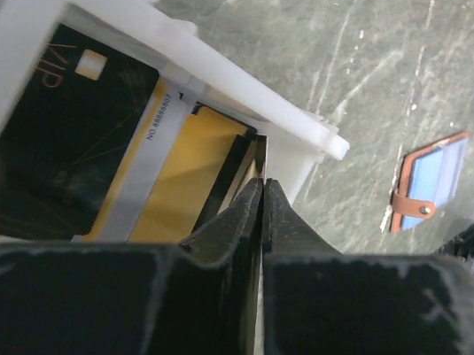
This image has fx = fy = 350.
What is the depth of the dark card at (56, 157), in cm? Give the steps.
Physical size ≈ 9.1 cm
Endpoints: (22, 235), (107, 46)
Size in the image = √((107 - 22)² + (235 - 46)²) = 207 px
Distance = focal length × physical size / size in the image = 350 × 9.1 / 207 = 15.4 cm
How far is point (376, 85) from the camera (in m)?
0.310
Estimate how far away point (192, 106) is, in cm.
18.3
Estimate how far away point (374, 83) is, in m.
0.307
